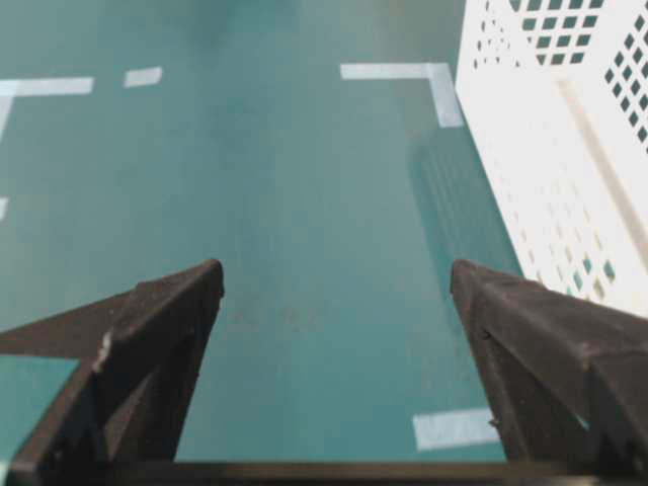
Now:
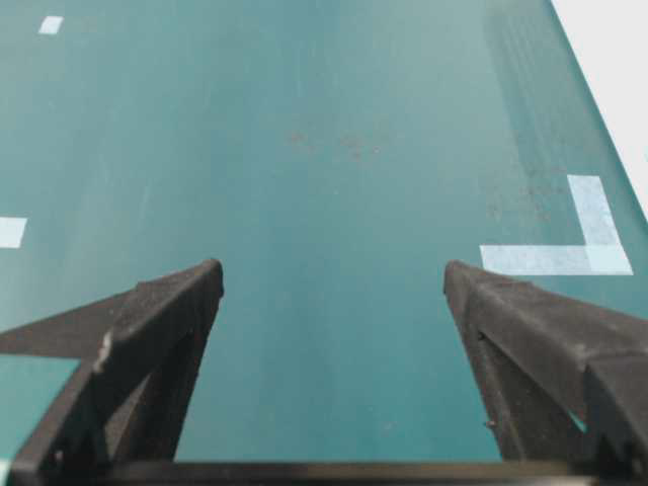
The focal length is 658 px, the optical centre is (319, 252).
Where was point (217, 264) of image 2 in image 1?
on the gripper
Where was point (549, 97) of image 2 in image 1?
[471, 242]
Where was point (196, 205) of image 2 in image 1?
hidden
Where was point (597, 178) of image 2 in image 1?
hidden
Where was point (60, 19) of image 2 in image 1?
[5, 202]
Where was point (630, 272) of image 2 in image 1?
hidden
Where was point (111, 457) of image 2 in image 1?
on the gripper
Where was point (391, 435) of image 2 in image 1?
out of view
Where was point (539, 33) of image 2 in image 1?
[460, 168]
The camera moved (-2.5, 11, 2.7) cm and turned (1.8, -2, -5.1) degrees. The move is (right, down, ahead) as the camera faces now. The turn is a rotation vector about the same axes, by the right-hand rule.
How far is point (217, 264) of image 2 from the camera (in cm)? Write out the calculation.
Same point in image 1: it moves with the camera, so can't triangulate
Depth by eye ≈ 14.9 cm
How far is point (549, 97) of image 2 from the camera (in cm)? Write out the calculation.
Same point in image 1: (471, 242)
Lens distortion: small
Without the rotation = (471, 242) rotated by (-1.8, 2, 5.1) degrees = (495, 277)
Parallax in y = 277 - 97 = 180 px
Pixels from centre = 277 - 252 = 25 px
Depth = (focal length * move down - pixels from centre * move ahead) / parallax = (658 * 11 - 25 * 2.7) / 180 = (7238 - 67.5) / 180 = 7170.5 / 180 = 39.8 cm
